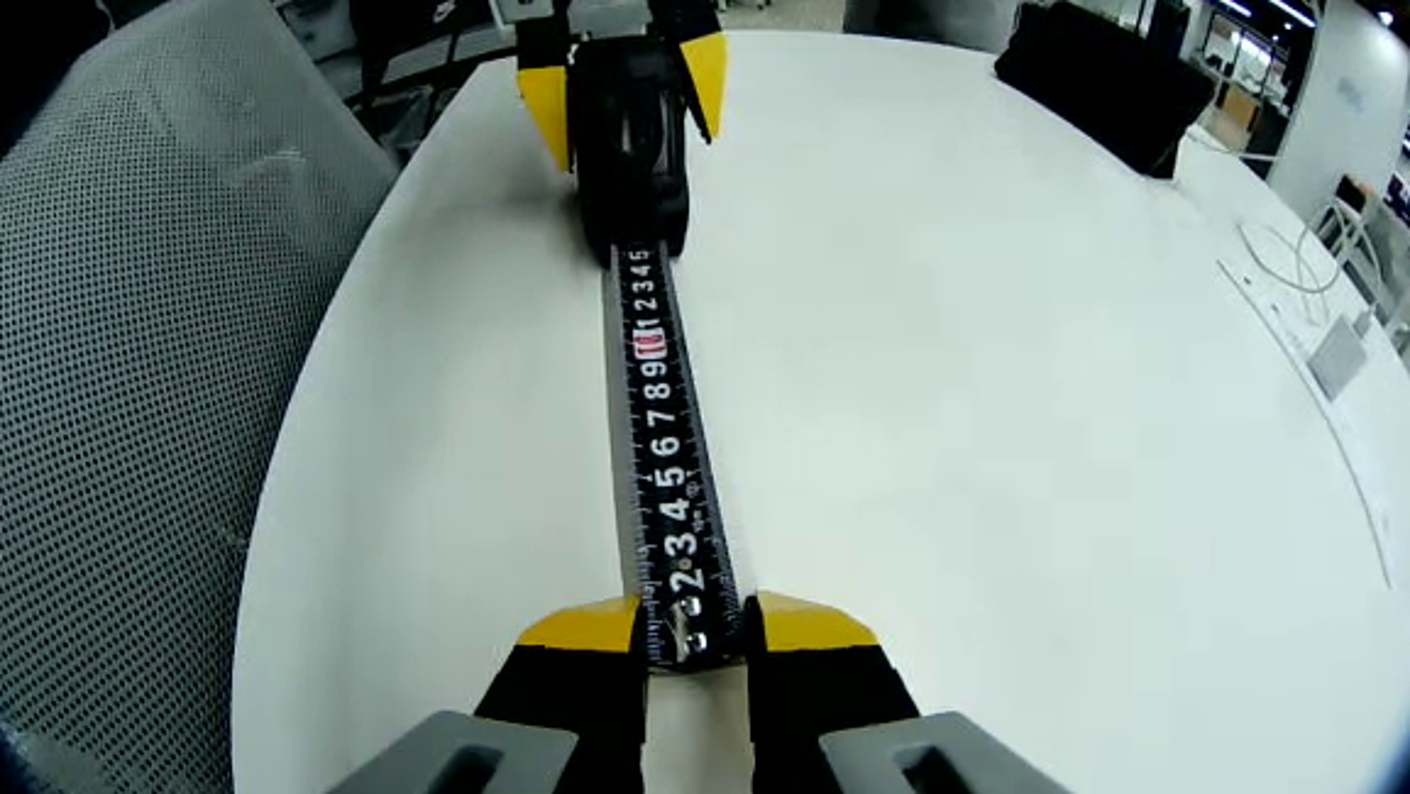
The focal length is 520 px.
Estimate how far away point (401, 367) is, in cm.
18.4
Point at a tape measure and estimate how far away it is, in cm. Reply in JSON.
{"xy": [670, 519], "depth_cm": 13.2}
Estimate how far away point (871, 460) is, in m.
0.153
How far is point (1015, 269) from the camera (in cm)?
21.5
